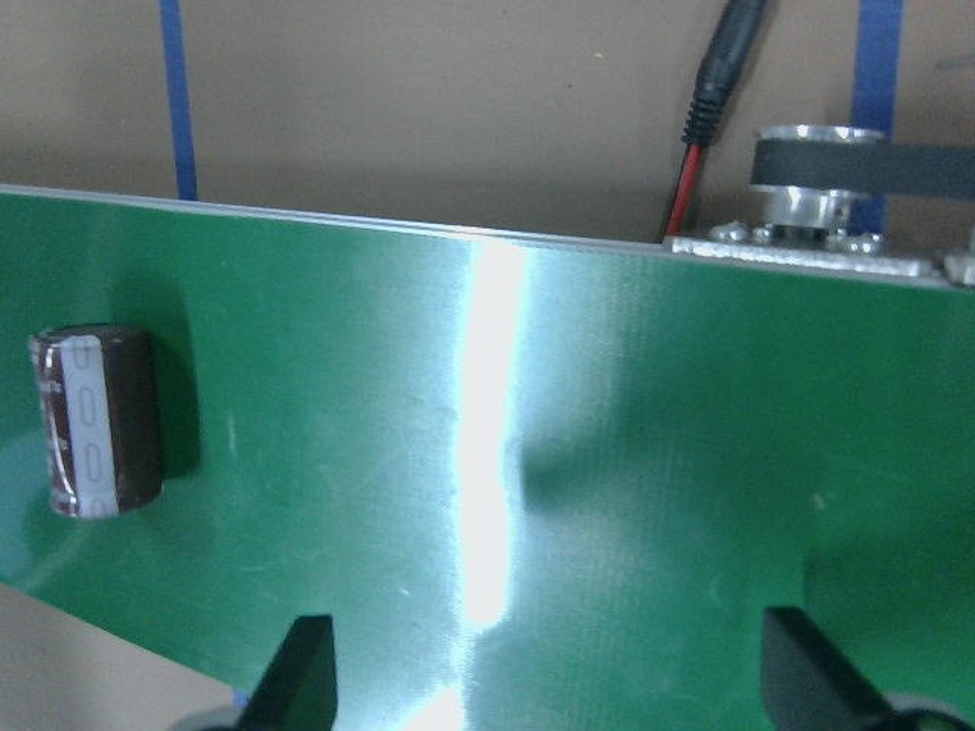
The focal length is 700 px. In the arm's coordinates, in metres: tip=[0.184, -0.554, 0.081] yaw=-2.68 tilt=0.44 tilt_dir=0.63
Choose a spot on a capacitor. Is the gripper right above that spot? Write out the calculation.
Capacitor: pixel (96, 384)
Where the gripper would land: (561, 601)
Offset right in the image: about -0.128 m
Offset up in the image: about 0.049 m
Image right, in the arm's axes = (cos(yaw), sin(yaw)) = (cos(-2.68), sin(-2.68)) = (-0.895, -0.445)
Image up, in the arm's axes = (-sin(yaw), cos(yaw)) = (0.445, -0.895)
Move = offset right * image right + offset up * image up = -0.128 * (-0.895, -0.445) + 0.049 * (0.445, -0.895) = (0.136, 0.013) m
Target = tip + move = (0.184, -0.554) + (0.136, 0.013) = (0.320, -0.541) m
Distance to move = sqrt(0.136^2 + 0.013^2) = 0.137 m
Lined up (within 0.02 m)? 0.137 >= 0.02, so no
